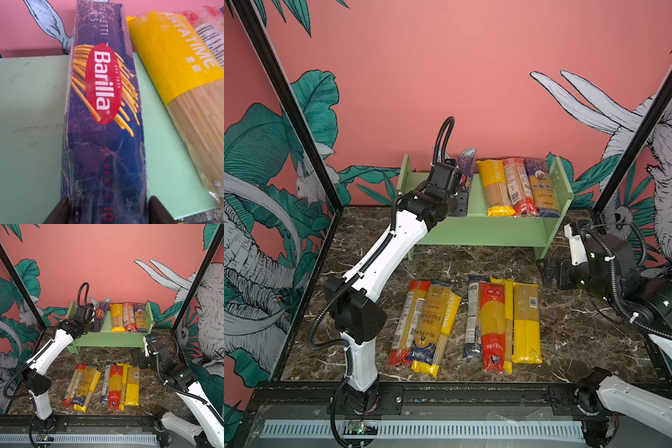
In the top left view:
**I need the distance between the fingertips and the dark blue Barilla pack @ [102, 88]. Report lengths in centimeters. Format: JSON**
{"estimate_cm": 7.5}

